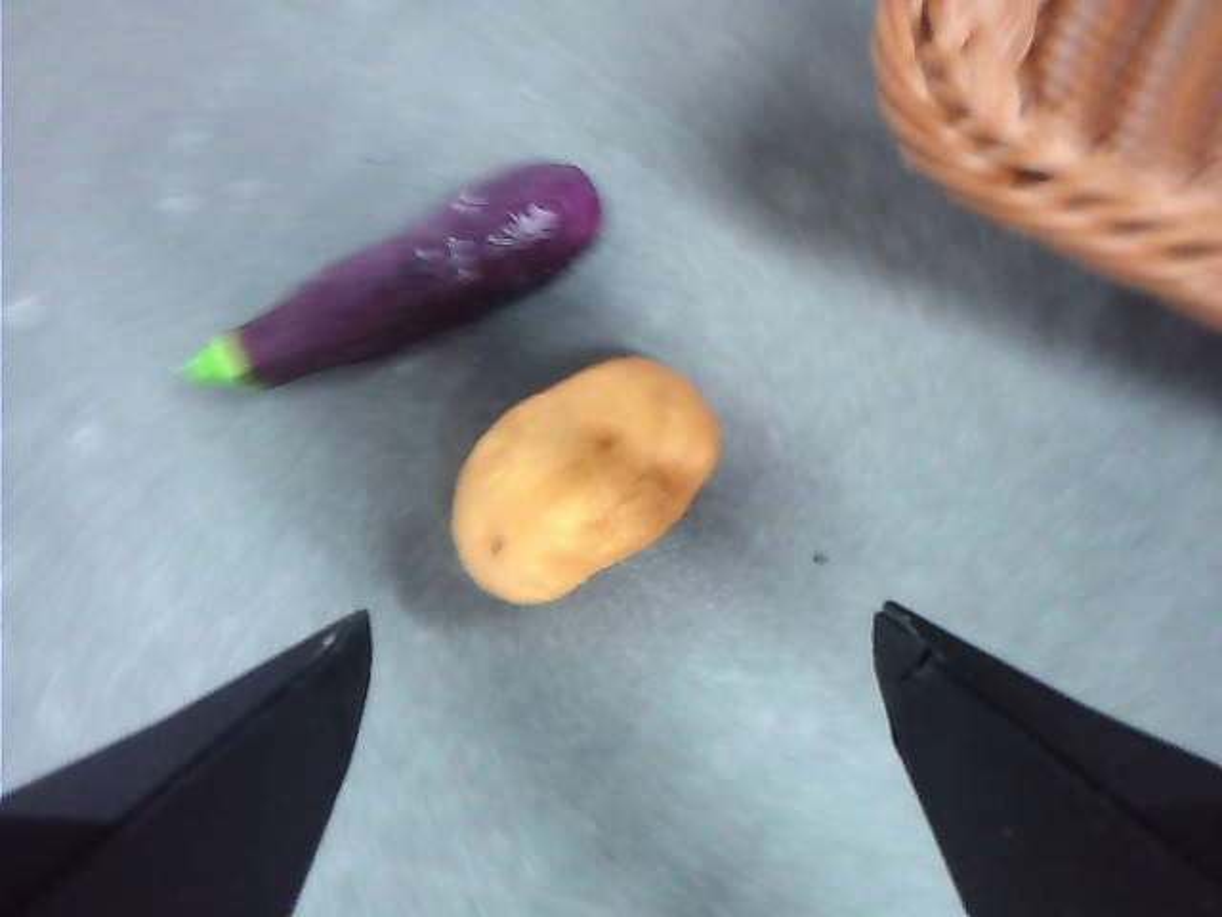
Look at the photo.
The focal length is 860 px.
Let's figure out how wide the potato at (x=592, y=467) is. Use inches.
roughly 2.4 inches
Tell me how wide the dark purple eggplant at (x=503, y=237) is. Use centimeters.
roughly 3.8 centimeters
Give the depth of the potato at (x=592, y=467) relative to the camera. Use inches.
roughly 10.4 inches
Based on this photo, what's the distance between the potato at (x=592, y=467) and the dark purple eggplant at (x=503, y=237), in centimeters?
roughly 9.8 centimeters
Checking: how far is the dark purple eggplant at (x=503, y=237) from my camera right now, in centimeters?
roughly 30.8 centimeters
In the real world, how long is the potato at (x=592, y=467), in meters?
roughly 0.094 meters
